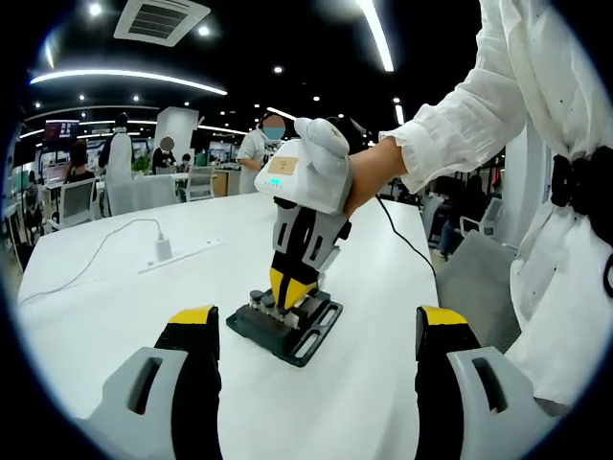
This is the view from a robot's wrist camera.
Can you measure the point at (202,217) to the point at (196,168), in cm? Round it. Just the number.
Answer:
258
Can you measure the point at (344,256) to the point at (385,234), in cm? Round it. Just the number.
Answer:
34
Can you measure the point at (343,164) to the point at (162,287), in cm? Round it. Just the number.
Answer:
39
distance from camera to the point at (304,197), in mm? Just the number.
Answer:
152
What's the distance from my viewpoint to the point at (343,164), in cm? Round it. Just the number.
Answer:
15
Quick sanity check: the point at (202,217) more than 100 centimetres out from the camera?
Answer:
nope
